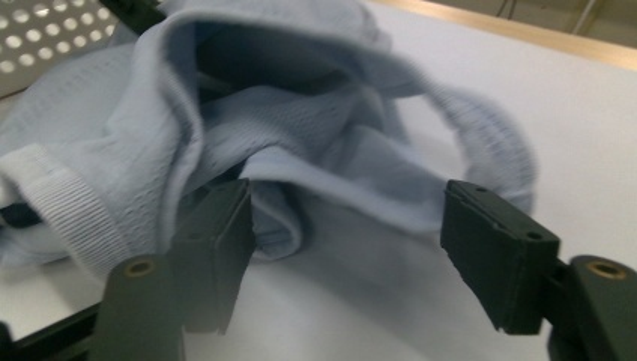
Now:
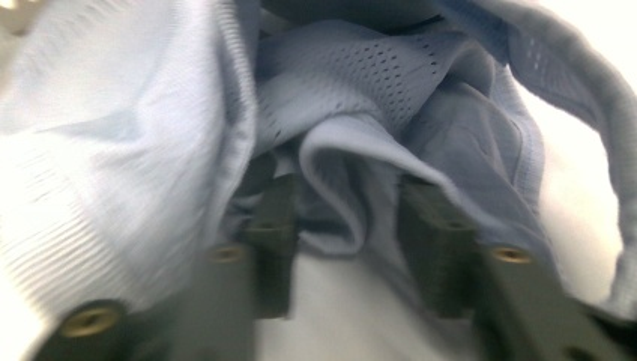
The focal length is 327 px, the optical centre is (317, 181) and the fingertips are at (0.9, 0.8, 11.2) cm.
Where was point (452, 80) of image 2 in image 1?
[351, 124]
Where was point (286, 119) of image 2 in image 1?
[220, 153]
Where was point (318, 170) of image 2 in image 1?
[255, 190]
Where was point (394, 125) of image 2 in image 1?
[311, 157]
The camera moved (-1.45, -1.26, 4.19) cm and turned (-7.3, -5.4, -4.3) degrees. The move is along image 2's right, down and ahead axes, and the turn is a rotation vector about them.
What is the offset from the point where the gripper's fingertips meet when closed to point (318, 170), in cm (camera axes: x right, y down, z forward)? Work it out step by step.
Same point in image 1: (255, 190)
Lens distortion: small
With the camera's turn undone = (255, 190) rotated by (7.3, 5.4, 4.3) degrees = (287, 145)
Parallax in x = 287 - 318 = -31 px
Pixels from centre = 287 - 317 = -30 px
Depth = (focal length * move right - pixels from centre * move ahead) / parallax = (327 * (-1.45) - (-30) * 4.19) / (-31) = (-474.15 - (-125.7)) / (-31) = -348.45 / (-31) = 11.2 cm
Right of the camera = (x - centre x) * depth / focal length = (318 - 317) * 11.2 / 327 = 0.0 cm
Down from the camera = (y - centre y) * depth / focal length = (170 - 181) * 11.2 / 327 = -0.4 cm
Offset = (right, down, depth) - fingertips = (0.0, -0.4, 11.2) - (0.9, 0.8, 11.2) = (-0.9, -1.2, 0.0) cm
Would the fingertips close on that exact spot? maybe
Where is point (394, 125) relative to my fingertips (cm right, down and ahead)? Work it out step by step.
Same point in image 1: (311, 157)
Lens distortion: small
With the camera's turn undone = (311, 157) rotated by (7.3, 5.4, 4.3) degrees = (345, 115)
Parallax in x = 345 - 394 = -49 px
Pixels from centre = 345 - 317 = 28 px
Depth = (focal length * move right - pixels from centre * move ahead) / parallax = (327 * (-1.45) - 28 * 4.19) / (-49) = (-474.15 - 117.32) / (-49) = -591.47 / (-49) = 12.1 cm
Right of the camera = (x - centre x) * depth / focal length = (394 - 317) * 12.1 / 327 = 2.8 cm
Down from the camera = (y - centre y) * depth / focal length = (125 - 181) * 12.1 / 327 = -2.1 cm
Offset = (right, down, depth) - fingertips = (2.8, -2.1, 12.1) - (0.9, 0.8, 11.2) = (1.9, -2.9, 0.9) cm
Would the fingertips close on that exact spot? no
